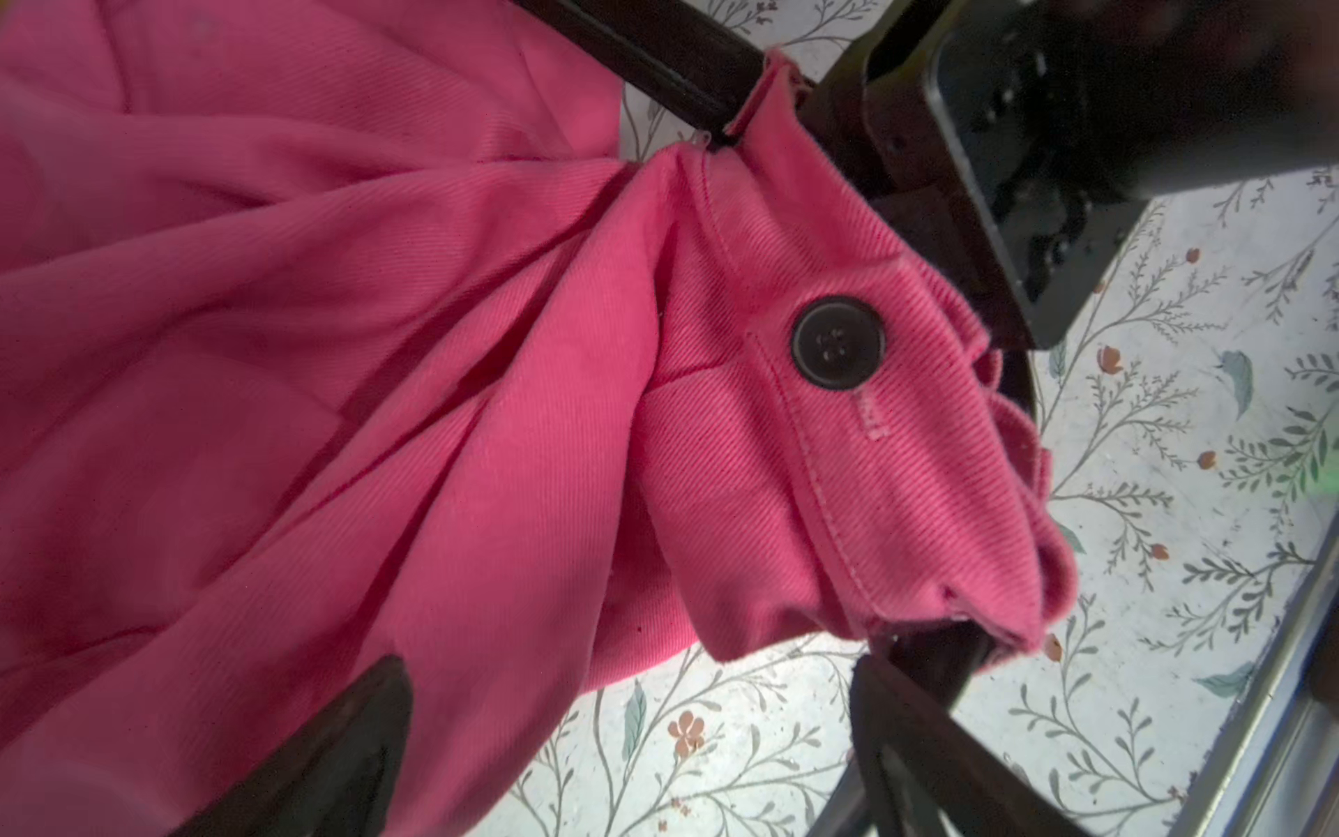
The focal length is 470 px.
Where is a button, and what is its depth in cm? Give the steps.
Position in the image: (837, 342)
Opposite edges: (837, 296), (837, 390)
Apparent size = 390 - 296 = 94 px
True size ≈ 1.8 cm
Depth = focal length · true size / apparent size = 470 · 1.8 / 94 = 9.0 cm
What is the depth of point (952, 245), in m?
0.091
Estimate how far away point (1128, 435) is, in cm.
20.1
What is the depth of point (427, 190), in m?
0.139
